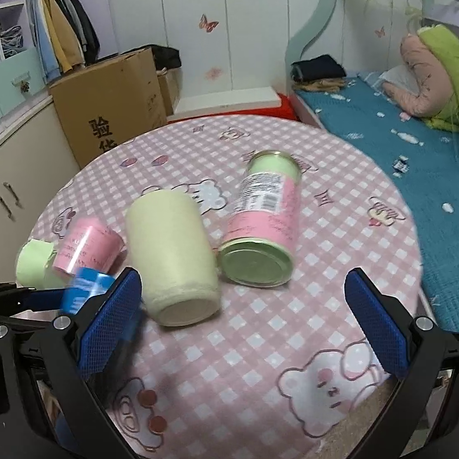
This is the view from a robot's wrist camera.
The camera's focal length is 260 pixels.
Panning which way, right or left, would bring the cardboard box near (109,113) through the centre of the view before it exits?

left

Which side of the frame, right or left, would you cut away to lose the cream cup near (171,257) while keeping the pink cup near (87,247)?

right

If you push the light green cup near (33,265) toward the centre of the photo, on which side of it are you, right or left?

left

Once the photo is flipped top to bottom, which side of the frame holds the cardboard box near (109,113), left or right?

left

